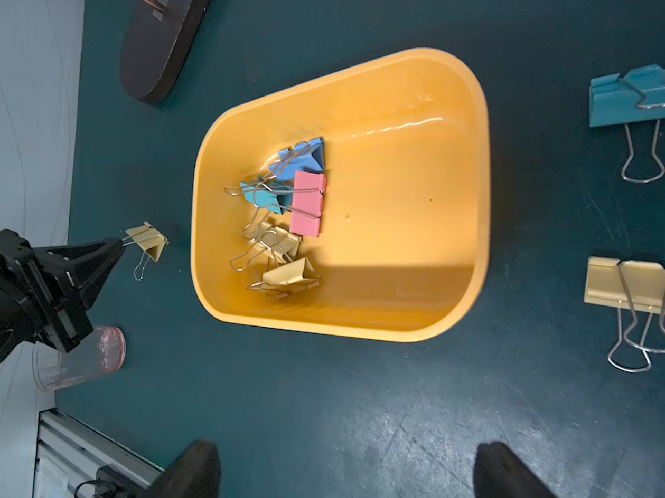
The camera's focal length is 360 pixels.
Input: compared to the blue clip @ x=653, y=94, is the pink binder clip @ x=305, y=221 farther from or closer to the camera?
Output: farther
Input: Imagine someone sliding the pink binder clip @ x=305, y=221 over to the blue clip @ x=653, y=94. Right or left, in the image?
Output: right
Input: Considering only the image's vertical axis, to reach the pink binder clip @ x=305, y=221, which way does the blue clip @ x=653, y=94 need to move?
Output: down
